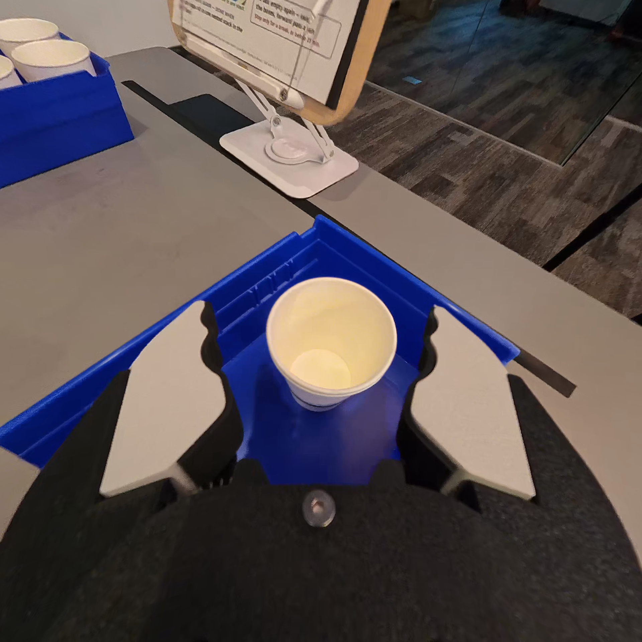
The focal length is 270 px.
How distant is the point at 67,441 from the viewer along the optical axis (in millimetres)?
62

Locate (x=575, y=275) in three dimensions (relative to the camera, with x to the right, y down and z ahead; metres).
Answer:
(1.342, -0.243, 1.421)

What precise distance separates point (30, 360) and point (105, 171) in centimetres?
32.2

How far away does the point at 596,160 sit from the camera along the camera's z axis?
2.073 meters

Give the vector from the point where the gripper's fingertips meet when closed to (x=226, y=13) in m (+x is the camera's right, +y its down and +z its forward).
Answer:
(-0.113, -0.360, 0.181)

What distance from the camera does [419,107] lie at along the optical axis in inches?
90.74

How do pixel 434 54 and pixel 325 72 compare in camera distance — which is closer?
pixel 325 72

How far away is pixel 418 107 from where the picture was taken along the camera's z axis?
2293 millimetres

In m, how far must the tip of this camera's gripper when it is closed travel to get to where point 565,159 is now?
2.914

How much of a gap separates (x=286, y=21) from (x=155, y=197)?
279 millimetres

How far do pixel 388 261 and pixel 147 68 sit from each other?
31.11 inches

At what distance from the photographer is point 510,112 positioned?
239.8 cm

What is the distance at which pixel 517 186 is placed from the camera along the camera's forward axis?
1.803m

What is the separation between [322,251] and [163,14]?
133.63 inches

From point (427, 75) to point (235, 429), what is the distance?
3794mm

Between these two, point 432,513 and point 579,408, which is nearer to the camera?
point 432,513

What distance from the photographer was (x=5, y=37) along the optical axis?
0.399 metres

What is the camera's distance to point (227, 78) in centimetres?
228.6

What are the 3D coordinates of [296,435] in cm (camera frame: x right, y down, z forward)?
(-2.4, 11.0, 25.9)

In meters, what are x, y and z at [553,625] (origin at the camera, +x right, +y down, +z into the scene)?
(0.032, 0.042, 0.037)

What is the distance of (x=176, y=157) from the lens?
461mm

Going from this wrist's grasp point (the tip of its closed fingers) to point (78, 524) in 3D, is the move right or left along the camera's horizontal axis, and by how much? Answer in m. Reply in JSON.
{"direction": "left", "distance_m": 0.044}

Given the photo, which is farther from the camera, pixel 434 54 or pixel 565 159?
pixel 434 54

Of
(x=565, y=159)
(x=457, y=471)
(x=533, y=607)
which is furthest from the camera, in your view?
(x=565, y=159)

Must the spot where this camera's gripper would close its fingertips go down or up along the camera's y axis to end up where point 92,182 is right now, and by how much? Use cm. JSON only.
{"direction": "up", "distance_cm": 20.3}

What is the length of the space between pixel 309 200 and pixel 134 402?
425mm

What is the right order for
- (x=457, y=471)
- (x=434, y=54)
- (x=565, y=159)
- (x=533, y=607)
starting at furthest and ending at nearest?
1. (x=434, y=54)
2. (x=565, y=159)
3. (x=457, y=471)
4. (x=533, y=607)
